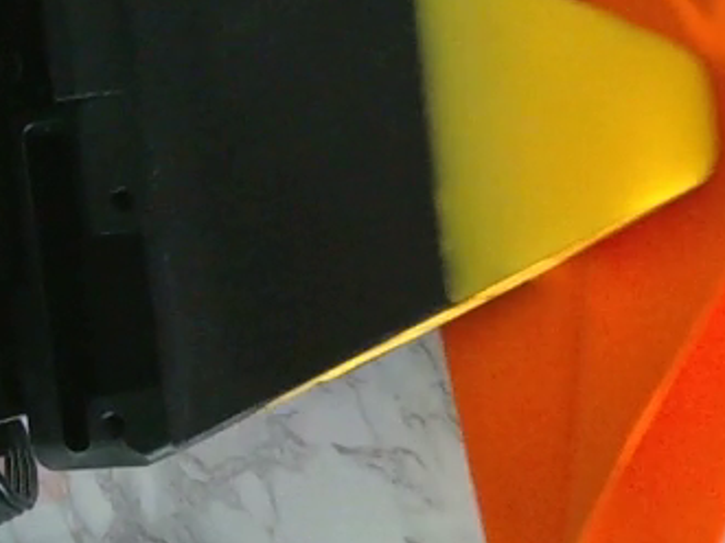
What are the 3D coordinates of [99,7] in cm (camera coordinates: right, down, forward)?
(-2.9, -2.9, 9.9)

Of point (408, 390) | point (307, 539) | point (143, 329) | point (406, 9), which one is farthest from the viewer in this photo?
point (307, 539)

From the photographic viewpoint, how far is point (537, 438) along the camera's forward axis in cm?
12.7

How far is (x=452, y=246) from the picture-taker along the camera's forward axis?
84 mm

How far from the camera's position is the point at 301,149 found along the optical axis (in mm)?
87

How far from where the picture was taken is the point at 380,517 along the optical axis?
172 millimetres

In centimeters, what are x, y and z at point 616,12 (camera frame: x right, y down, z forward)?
(3.5, -3.6, 11.9)

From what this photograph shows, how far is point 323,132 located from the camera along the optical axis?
86mm

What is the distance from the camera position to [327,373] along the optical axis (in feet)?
0.289

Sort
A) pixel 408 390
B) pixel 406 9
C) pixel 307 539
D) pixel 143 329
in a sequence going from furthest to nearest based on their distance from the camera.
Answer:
pixel 307 539
pixel 408 390
pixel 143 329
pixel 406 9

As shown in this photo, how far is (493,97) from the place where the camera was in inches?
3.32

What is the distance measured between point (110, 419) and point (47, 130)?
3.5 centimetres

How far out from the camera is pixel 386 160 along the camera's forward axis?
8.5cm

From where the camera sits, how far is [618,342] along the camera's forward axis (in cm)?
11.4

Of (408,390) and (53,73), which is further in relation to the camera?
(408,390)

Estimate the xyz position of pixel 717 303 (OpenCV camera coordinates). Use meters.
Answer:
(0.045, 0.004, 0.106)

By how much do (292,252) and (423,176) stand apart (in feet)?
0.050

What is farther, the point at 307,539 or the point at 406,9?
the point at 307,539

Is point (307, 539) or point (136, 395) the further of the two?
point (307, 539)

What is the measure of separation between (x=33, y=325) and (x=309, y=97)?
4.4cm

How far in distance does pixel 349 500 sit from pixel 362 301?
0.342ft
